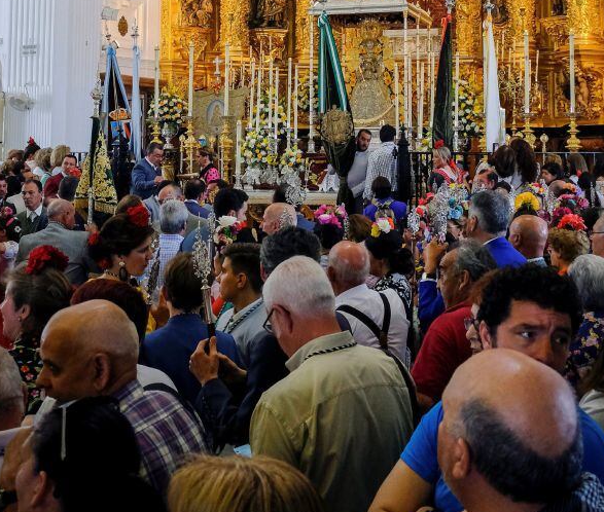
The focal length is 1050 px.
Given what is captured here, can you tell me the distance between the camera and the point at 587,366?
3.64 meters

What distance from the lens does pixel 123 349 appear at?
9.72 feet

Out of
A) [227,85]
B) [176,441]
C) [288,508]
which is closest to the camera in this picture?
[288,508]

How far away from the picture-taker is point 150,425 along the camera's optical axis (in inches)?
111

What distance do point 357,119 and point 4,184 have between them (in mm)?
7980

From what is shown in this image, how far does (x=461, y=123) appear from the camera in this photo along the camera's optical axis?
52.6 ft

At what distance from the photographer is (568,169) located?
12.6 meters

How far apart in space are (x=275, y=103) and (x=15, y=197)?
425 cm

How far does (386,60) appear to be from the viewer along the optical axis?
56.3 ft

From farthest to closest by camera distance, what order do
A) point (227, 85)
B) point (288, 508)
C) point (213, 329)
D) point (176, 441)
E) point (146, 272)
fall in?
point (227, 85)
point (146, 272)
point (213, 329)
point (176, 441)
point (288, 508)

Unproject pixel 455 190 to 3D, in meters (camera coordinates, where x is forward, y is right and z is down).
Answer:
(7.58, 1.11, -0.47)

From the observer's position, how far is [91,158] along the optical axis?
8802mm

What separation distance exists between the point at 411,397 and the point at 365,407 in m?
0.23

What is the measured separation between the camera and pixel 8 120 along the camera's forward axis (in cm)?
1615

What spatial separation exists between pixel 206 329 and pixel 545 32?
15.1 m

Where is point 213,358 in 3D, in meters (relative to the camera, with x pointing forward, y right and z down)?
(3.43, -0.29, 0.33)

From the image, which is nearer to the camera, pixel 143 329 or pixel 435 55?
pixel 143 329

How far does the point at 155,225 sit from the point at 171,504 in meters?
6.10

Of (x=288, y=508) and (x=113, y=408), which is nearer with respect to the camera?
(x=288, y=508)

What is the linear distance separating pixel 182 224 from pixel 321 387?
3865 millimetres

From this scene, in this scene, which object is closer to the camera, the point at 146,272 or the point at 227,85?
the point at 146,272

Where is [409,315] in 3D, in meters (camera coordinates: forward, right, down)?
(5.56, 0.57, 0.31)

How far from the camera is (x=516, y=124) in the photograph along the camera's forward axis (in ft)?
57.4
